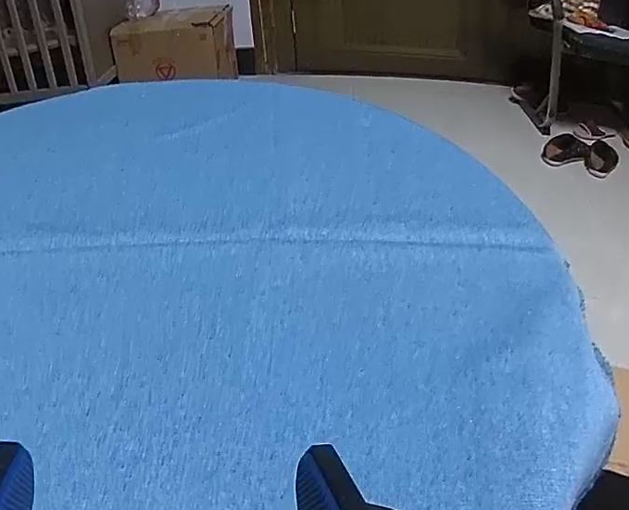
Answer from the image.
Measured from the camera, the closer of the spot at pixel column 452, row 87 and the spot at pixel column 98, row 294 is the spot at pixel column 98, row 294.
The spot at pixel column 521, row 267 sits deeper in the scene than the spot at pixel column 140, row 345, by 7.6 cm.
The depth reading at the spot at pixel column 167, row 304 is 39.3 cm.
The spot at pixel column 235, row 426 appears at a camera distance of 30.9 cm.
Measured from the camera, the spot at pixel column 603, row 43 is 186.0 cm away.
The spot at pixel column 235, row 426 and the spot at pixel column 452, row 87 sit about 257.6 cm from each other.
